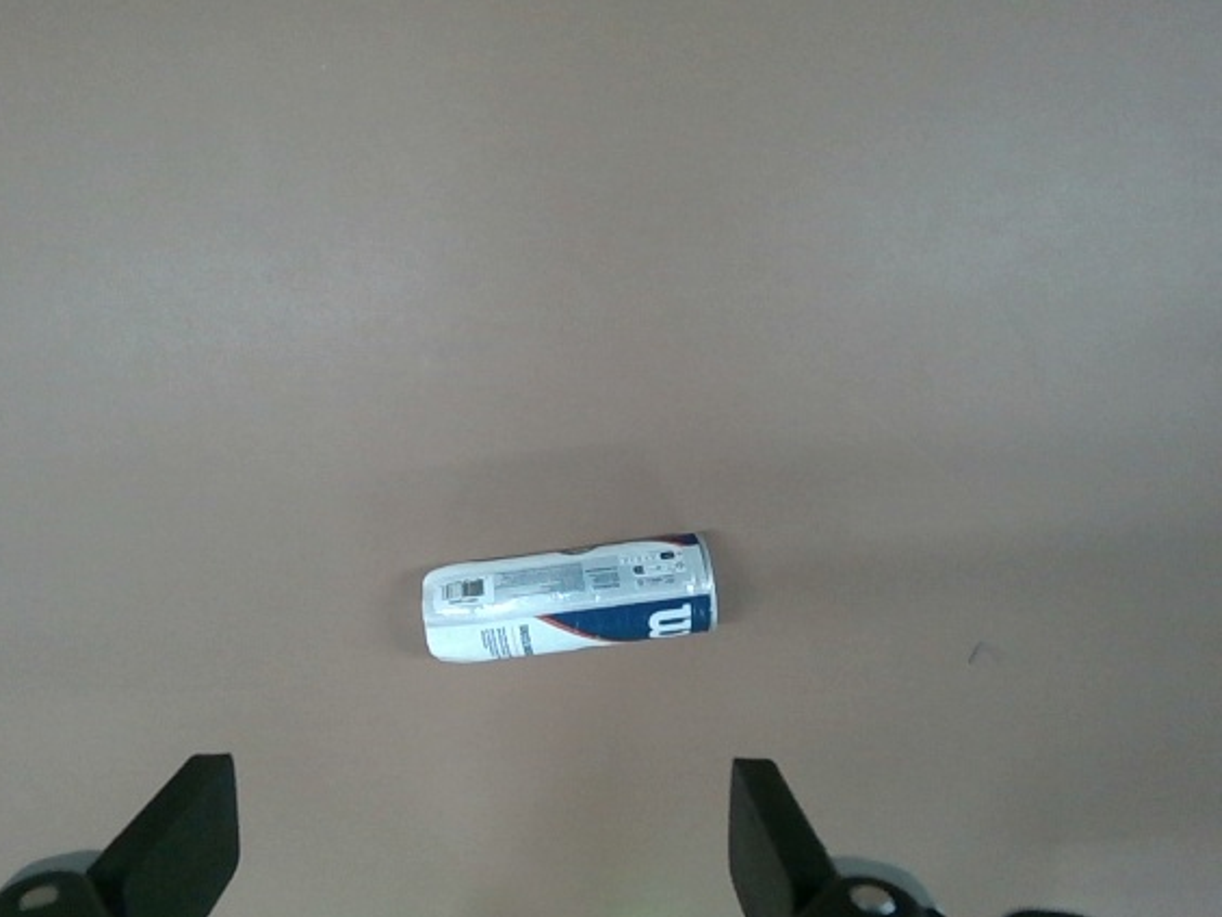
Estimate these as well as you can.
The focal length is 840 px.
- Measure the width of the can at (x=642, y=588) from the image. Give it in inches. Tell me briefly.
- Somewhere near 2.7 inches.
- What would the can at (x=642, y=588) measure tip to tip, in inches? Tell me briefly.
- Around 8.2 inches, longest side.
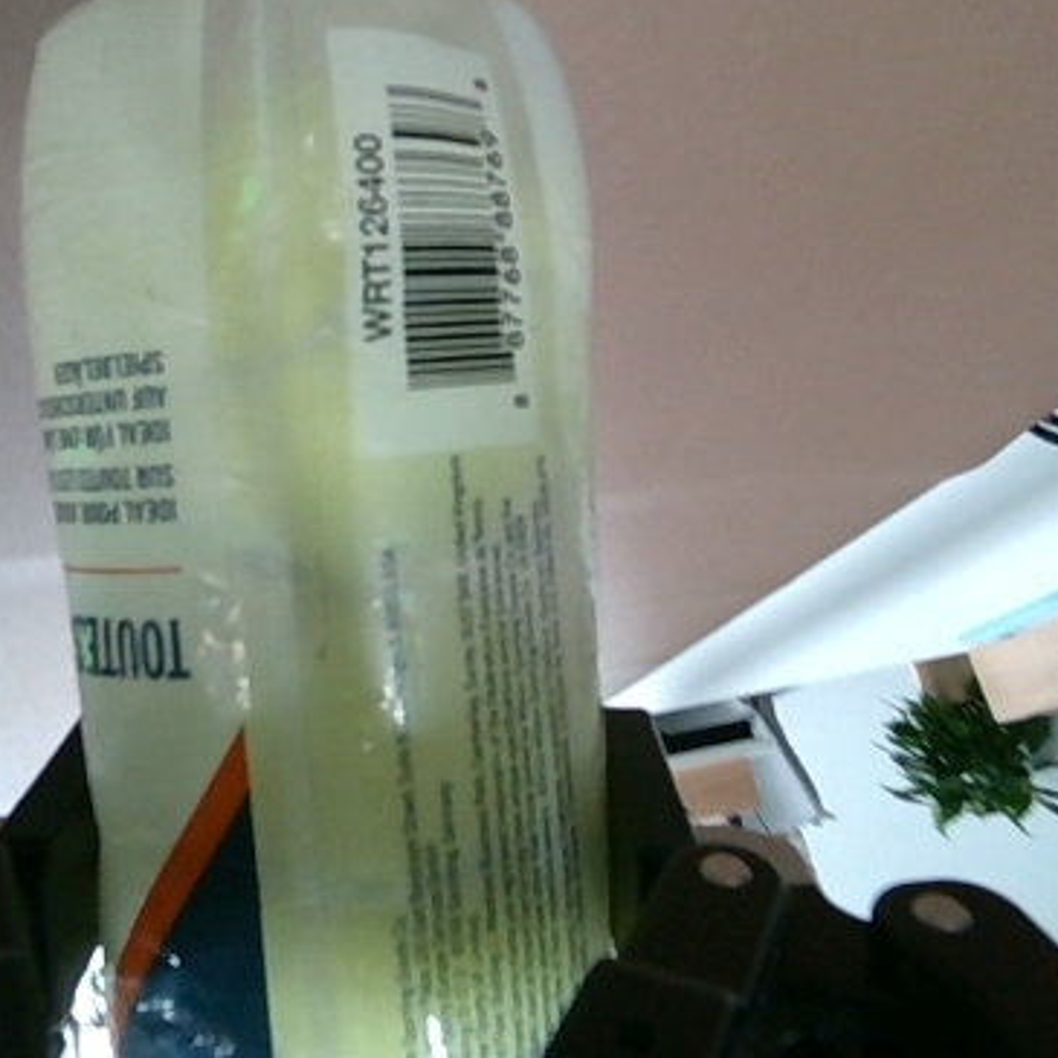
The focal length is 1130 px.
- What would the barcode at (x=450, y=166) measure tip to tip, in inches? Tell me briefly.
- Around 1.2 inches, longest side.
